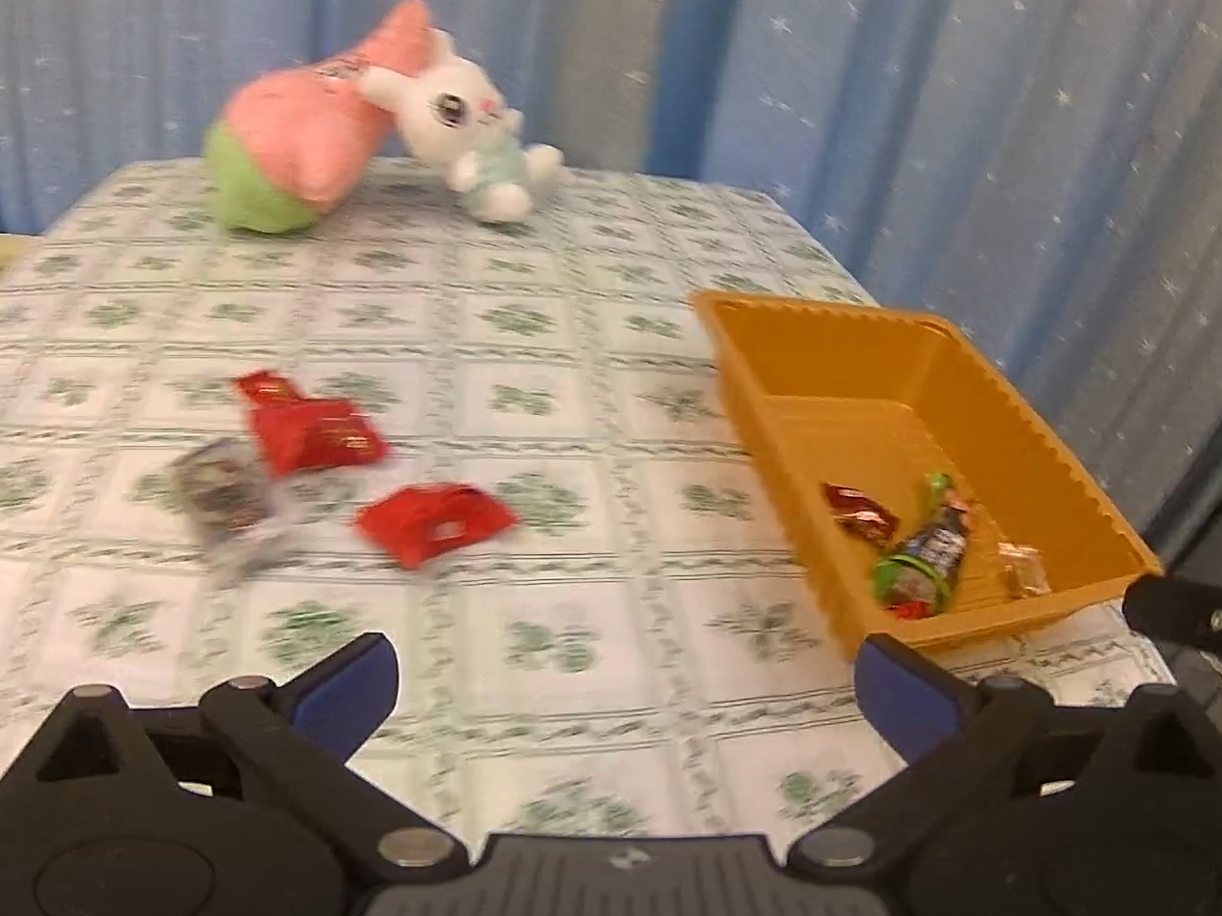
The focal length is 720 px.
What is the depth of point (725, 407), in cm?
45.5
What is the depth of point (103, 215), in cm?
52.6
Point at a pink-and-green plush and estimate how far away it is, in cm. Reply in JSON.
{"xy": [296, 136], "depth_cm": 47.3}
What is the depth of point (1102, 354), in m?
1.029
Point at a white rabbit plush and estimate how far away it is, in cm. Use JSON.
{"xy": [457, 123], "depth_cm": 53.7}
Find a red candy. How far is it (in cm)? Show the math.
Pixel: (419, 523)
Endpoints: (375, 543), (487, 495)
Size in pixels = √((487 − 375)² + (543 − 495)²) = 122 px
Physical size ≈ 5.7 cm
Depth = focal length × physical size / size in pixels = 720 × 5.7 / 122 = 33.6 cm
